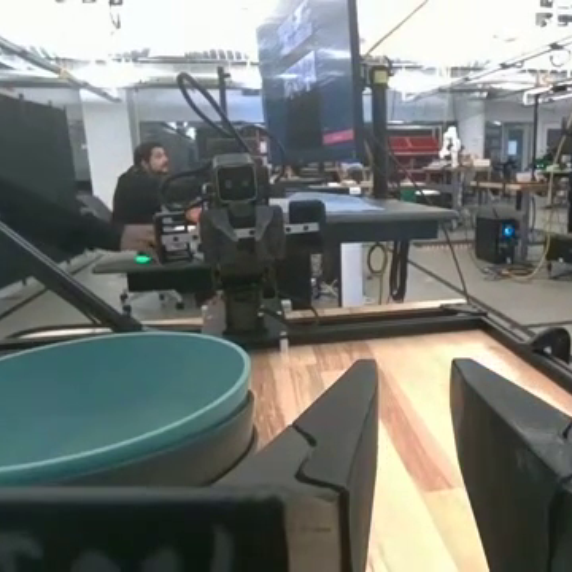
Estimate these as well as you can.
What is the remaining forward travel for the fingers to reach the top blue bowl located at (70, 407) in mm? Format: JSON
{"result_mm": 141}
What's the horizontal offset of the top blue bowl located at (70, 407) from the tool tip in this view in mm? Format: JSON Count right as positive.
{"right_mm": -170}
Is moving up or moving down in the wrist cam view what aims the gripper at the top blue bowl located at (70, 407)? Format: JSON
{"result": "down"}
